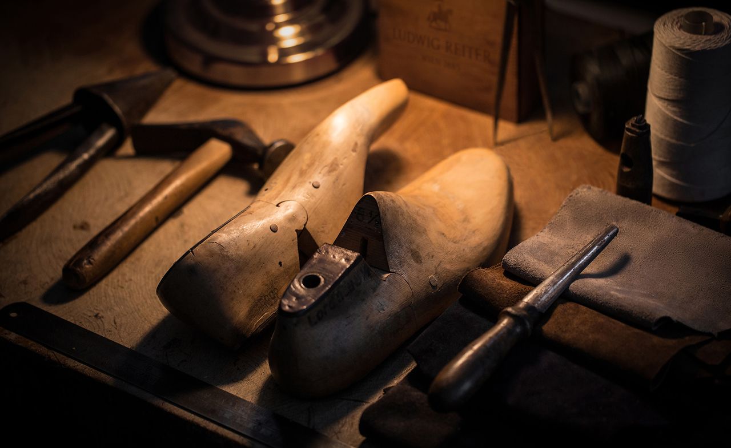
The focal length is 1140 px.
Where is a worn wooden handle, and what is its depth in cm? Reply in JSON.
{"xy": [145, 215], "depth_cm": 93.2}
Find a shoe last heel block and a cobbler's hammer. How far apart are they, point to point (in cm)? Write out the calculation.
Shoe last heel block: pixel (389, 272), depth ≈ 80.3 cm
Cobbler's hammer: pixel (170, 187), depth ≈ 95.5 cm
Difference in the image plane ≈ 19.2 cm
Depth difference = 95.5 − 80.3 = 15.2 cm
Straight-line distance = √(difference in the image plane² + depth difference²) = √(19.2² + 15.2²) = 24.5 cm
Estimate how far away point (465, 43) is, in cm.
102.1
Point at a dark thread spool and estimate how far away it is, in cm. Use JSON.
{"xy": [611, 87], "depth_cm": 97.0}
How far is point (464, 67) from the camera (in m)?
1.040
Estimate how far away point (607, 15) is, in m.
1.185
